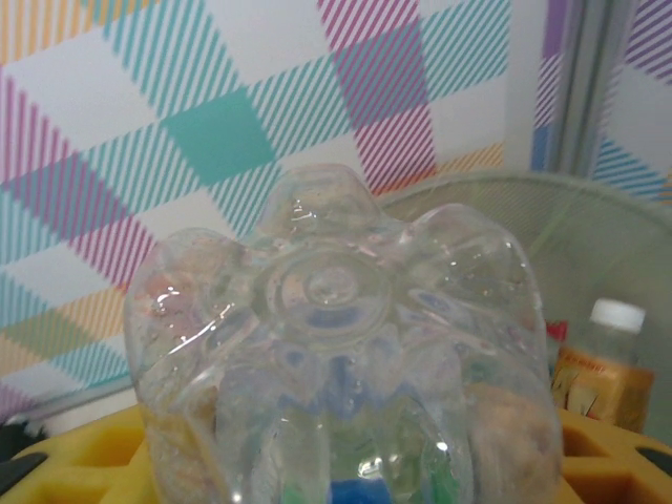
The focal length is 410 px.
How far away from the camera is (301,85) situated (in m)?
0.40

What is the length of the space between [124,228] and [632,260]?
48.0 cm

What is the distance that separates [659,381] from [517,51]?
33.2 cm

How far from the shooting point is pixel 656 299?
0.27 metres

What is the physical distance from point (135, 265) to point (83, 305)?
10.3 centimetres

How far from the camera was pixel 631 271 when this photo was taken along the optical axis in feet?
0.90

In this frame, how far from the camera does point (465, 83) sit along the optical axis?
0.44 m

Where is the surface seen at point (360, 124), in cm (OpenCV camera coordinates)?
(3.2, -13.9, 44.3)

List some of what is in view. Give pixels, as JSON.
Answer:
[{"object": "clear plastic bottle", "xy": [336, 348]}]

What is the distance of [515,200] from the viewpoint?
12.31 inches

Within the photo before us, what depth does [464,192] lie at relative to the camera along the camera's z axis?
1.044 feet

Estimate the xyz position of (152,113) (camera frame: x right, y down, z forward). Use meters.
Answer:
(-0.167, -0.131, 0.385)

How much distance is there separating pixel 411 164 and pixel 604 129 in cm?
22.1

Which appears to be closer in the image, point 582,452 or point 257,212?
point 582,452

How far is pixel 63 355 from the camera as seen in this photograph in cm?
60.0

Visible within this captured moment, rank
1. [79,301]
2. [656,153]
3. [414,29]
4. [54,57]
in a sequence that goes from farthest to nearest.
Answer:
[79,301] > [656,153] > [414,29] > [54,57]

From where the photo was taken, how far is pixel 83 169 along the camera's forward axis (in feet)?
1.34

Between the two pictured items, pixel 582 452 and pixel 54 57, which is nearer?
pixel 582 452
